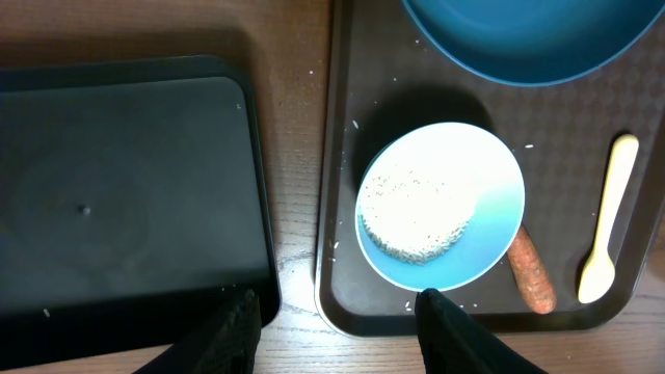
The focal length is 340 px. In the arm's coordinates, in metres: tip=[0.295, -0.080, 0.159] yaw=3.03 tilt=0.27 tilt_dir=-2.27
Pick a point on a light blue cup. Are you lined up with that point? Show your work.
Light blue cup: at (453, 147)
Going straight down, the gripper lands at: (300, 181)
Error right in the picture ≈ 0.109 m
Error up in the picture ≈ 0.028 m
Picture right, in the arm's axes = (cos(yaw), sin(yaw)) = (cos(3.03), sin(3.03)) = (-0.994, 0.111)
Picture up, in the arm's axes = (-sin(yaw), cos(yaw)) = (-0.111, -0.994)
Move = error right × picture right + error up × picture up = 0.109 × (-0.994, 0.111) + 0.028 × (-0.111, -0.994) = (-0.111, -0.016) m
New position = tip + move = (0.295, -0.080) + (-0.111, -0.016) = (0.184, -0.096) m
Distance to move = √((-0.111)² + (-0.016)²) = 0.112 m
Lined up (within 0.02 m)? 0.112 ≥ 0.02, so no
